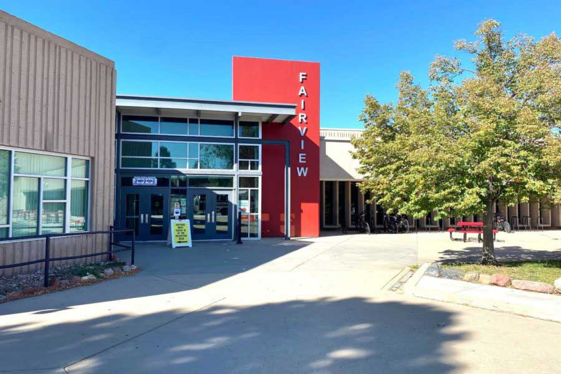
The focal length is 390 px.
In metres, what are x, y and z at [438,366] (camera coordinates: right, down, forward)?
(1.70, 1.92, 4.22)

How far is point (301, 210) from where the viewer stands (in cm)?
1911

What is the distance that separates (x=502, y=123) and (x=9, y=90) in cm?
1113

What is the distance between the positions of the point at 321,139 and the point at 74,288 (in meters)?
15.8

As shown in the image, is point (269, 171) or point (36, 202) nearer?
point (36, 202)

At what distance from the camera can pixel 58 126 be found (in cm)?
995

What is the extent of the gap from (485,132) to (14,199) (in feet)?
35.4

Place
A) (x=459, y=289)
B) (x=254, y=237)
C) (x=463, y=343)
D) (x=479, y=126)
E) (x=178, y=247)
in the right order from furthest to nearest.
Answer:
(x=254, y=237) > (x=178, y=247) > (x=479, y=126) > (x=459, y=289) > (x=463, y=343)

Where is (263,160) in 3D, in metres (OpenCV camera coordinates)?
(-0.81, -1.25, 18.50)

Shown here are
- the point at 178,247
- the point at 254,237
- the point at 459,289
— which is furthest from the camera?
the point at 254,237

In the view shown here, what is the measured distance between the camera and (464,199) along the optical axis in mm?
9188

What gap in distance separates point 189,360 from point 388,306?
363 centimetres

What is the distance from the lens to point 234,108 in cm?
1656

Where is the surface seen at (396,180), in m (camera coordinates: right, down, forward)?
(3.36, -0.19, 11.37)

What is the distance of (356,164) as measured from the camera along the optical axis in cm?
2189

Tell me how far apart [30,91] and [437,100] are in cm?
1060

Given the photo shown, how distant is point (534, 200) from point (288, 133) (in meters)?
11.2

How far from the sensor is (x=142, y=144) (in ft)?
55.4

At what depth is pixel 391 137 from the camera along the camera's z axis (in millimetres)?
17047

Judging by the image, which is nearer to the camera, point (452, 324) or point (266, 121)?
point (452, 324)

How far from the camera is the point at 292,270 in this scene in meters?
10.0

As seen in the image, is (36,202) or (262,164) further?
(262,164)

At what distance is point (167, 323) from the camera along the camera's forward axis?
5.56m
